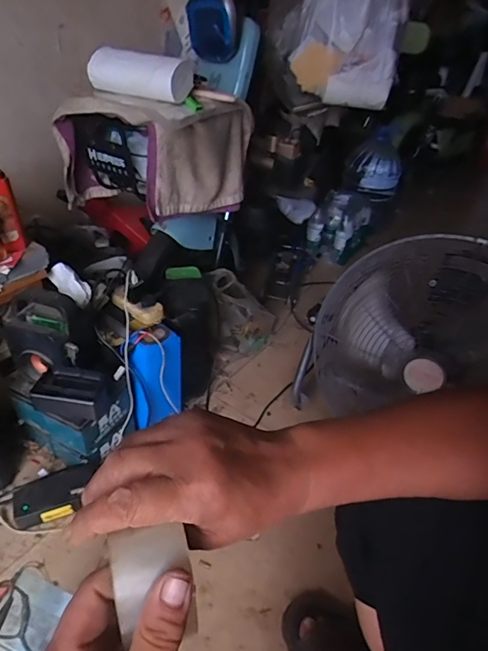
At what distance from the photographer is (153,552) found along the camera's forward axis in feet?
0.848

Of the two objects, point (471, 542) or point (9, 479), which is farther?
point (9, 479)

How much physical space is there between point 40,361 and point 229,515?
28.93 inches

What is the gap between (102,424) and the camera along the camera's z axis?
0.920 metres

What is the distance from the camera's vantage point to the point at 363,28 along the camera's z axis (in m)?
1.011

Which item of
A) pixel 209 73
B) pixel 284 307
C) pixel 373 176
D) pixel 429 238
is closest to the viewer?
pixel 429 238

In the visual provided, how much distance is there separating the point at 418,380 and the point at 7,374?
84.4cm

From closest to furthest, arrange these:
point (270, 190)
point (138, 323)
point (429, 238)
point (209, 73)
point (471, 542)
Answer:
point (471, 542)
point (429, 238)
point (138, 323)
point (209, 73)
point (270, 190)

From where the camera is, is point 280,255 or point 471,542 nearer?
point 471,542

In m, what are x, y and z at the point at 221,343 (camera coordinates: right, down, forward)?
(-0.064, 0.051, 1.234)

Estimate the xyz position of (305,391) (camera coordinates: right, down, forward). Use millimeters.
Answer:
(156, 167, 1116)

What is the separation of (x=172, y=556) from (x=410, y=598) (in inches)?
11.21

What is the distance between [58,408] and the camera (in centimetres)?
84.1

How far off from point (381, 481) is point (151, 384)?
0.683 metres

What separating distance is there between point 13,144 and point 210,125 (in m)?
0.570

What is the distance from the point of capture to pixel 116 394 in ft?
3.122

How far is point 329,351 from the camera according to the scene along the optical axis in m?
1.049

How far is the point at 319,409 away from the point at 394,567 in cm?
72.4

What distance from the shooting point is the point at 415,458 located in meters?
0.346

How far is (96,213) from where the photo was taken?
135.9 cm

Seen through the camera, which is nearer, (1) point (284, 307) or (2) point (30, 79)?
(2) point (30, 79)

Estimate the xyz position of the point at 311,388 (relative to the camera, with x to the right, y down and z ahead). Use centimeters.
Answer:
(17.2, 16.1, 112.4)

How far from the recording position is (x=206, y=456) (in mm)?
278
